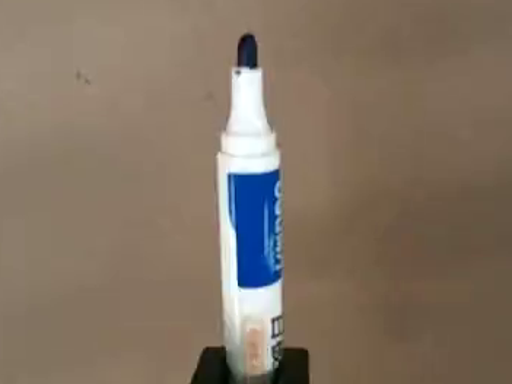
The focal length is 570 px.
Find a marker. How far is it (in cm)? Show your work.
Location: (250, 158)
Endpoints: (222, 286), (281, 284)
Apparent span = √((281 − 222)² + (286 − 284)²) = 59 px
Actual span ≈ 1.4 cm
Distance from the camera = focal length × actual span / apparent span = 570 × 1.4 / 59 = 13.5 cm
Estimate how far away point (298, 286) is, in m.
0.26
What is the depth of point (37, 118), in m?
0.24
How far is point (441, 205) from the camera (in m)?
0.24
